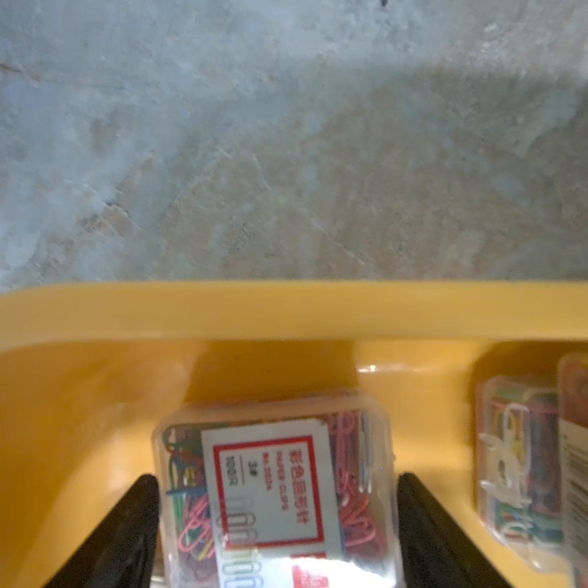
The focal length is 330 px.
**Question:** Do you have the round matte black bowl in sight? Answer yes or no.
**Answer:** No.

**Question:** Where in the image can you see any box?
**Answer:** x=274, y=504

